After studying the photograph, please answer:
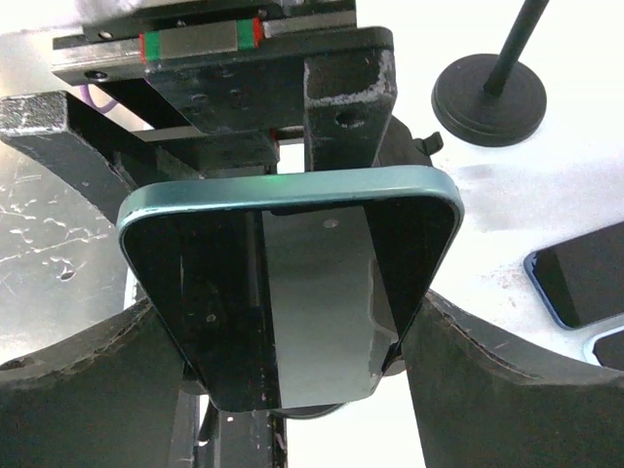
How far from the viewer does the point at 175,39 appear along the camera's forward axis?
0.319 feet

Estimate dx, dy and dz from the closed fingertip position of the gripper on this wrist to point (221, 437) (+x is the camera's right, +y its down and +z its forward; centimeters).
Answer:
(-6.5, 14.2, 17.6)

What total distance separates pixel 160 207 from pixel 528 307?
35.8 cm

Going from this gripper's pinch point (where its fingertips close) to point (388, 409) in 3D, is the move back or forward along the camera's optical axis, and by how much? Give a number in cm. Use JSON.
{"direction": "forward", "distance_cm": 18.3}

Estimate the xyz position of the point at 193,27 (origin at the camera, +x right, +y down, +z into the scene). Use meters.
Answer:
(-0.028, -0.048, 0.097)

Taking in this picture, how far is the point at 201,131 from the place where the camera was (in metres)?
0.14

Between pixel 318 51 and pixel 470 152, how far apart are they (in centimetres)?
36.5

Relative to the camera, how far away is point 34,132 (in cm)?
9.7

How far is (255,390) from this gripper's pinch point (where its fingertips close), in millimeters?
41

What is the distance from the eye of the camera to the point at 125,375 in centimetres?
8.8

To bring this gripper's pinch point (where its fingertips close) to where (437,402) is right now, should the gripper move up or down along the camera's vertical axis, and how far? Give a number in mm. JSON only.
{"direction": "down", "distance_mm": 24}

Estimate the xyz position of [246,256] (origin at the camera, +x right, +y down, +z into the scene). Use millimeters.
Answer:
(-15, 5, 92)

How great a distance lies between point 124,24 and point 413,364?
12.0 cm

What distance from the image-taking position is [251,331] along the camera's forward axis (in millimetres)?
118

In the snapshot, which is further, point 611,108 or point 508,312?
point 611,108

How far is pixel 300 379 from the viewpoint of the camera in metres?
0.15

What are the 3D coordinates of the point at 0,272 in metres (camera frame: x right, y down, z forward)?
(-0.297, 0.037, 0.385)

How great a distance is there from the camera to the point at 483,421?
7.9 cm

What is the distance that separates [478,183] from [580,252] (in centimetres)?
10.4

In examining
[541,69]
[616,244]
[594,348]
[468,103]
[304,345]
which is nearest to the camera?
[304,345]

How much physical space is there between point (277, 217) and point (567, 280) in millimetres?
357

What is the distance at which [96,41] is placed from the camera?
0.10 meters

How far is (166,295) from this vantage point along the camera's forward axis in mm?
99

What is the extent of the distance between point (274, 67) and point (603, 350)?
0.36m

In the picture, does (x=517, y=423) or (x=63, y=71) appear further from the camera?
(x=63, y=71)

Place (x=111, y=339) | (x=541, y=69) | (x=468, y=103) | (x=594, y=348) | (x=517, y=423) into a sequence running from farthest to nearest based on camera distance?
(x=541, y=69) → (x=468, y=103) → (x=594, y=348) → (x=111, y=339) → (x=517, y=423)

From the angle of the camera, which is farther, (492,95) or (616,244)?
(492,95)
